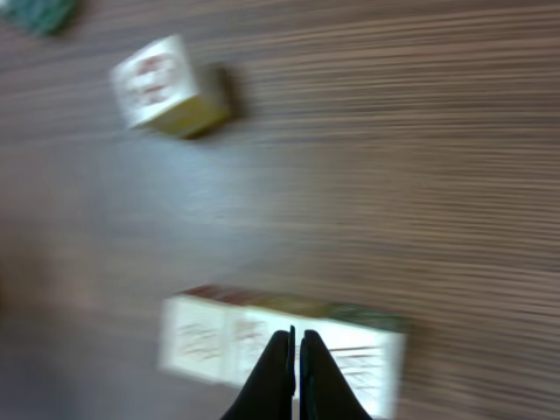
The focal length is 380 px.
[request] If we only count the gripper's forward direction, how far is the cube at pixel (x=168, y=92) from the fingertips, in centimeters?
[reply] 8.8cm
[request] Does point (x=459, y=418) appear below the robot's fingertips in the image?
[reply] yes
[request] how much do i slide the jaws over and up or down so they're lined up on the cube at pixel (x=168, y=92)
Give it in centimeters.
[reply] left 5.3cm; up 5.0cm
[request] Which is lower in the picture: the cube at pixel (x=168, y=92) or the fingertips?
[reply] the fingertips
